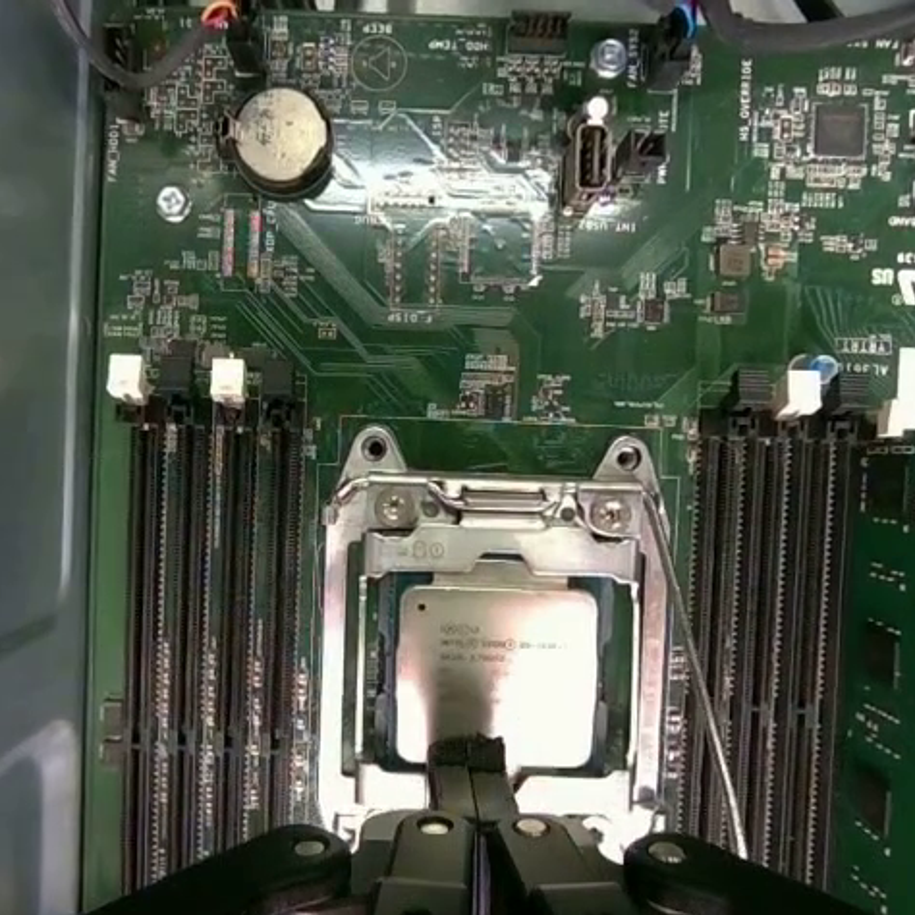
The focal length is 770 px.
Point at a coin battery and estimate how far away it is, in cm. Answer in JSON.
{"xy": [277, 139], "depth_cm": 16.2}
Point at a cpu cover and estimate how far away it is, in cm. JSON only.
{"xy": [342, 676], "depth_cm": 16.8}
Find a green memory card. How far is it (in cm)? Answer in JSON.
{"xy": [890, 676], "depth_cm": 14.9}
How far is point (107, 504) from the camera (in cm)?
16.8
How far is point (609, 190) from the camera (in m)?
0.17
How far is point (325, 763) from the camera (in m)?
0.17
